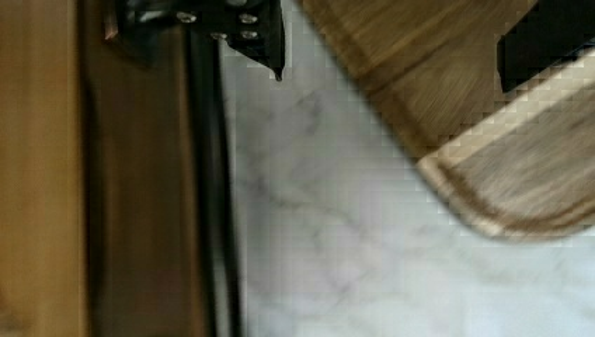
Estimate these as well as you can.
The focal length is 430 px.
range to the point at 390,304 = 293 millimetres
the point at 303,150 camera distance = 320 millimetres
the point at 390,304 to the point at 498,245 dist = 80 millimetres
dist the point at 63,124 to the point at 89,298 = 84 millimetres
measured depth of the point at 63,124 = 213 millimetres
the point at 48,308 z distance from camera = 203 millimetres
the point at 498,245 depth beyond the point at 48,316 = 80 millimetres
lens-to-point at 89,298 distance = 202 millimetres
